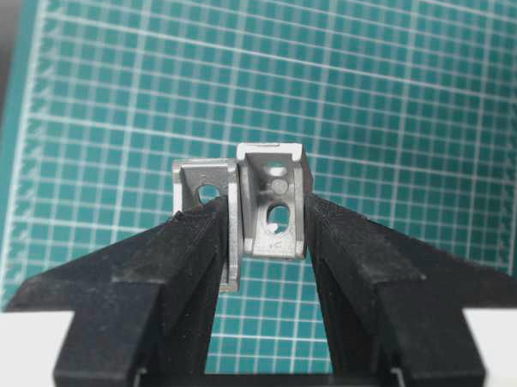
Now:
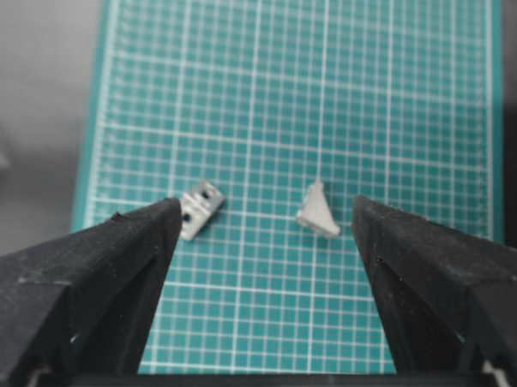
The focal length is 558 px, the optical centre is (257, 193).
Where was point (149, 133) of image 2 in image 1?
[102, 29]
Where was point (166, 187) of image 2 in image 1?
[125, 103]
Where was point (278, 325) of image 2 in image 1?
[261, 281]
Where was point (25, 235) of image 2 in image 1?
out of view
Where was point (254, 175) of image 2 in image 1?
[239, 92]
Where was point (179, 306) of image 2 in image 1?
hidden
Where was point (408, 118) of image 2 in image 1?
[435, 29]
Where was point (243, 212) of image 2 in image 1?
[224, 140]
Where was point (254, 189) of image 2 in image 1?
[238, 111]
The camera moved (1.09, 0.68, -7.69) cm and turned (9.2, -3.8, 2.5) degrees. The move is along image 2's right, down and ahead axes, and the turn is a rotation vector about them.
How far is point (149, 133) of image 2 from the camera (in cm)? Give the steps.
Match in image 1: (102, 29)
Lens distortion: small
Corrected for the turn = (102, 29) rotated by (-9.2, 3.8, -2.5) degrees = (141, 130)
Shift in x = 141 − 149 = -8 px, too small to triangulate
Depth ≈ 35.7 cm
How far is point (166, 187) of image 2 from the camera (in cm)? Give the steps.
Match in image 1: (125, 103)
Lens distortion: small
Corrected for the turn = (125, 103) rotated by (-9.2, 3.8, -2.5) degrees = (163, 199)
Shift in y = 199 − 187 = 12 px
Pixels from centre = 199 − 193 = 6 px
Depth = (focal length × move down − pixels from centre × move ahead) / shift = (558 × 0.68 − 6 × (-7.69)) / 12 = (379.44 − (-46.14)) / 12 = 425.58 / 12 = 35.5 cm
